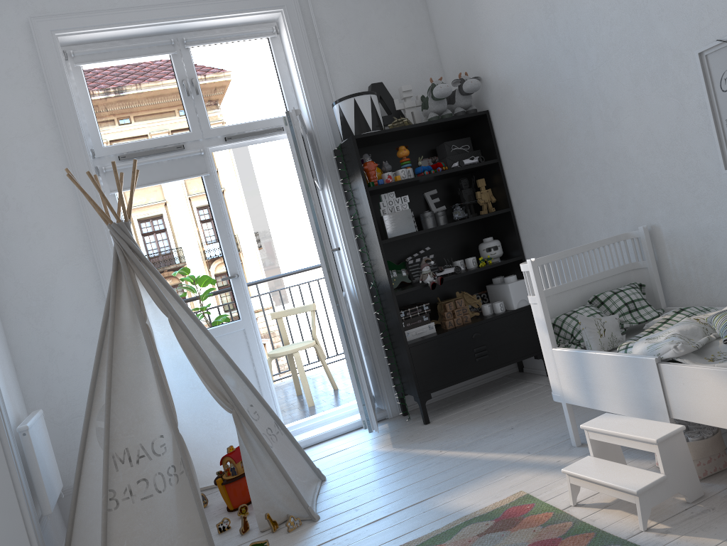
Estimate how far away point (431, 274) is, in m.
3.567
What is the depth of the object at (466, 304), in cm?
393.0
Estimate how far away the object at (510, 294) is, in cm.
396.3
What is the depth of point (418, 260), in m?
3.877
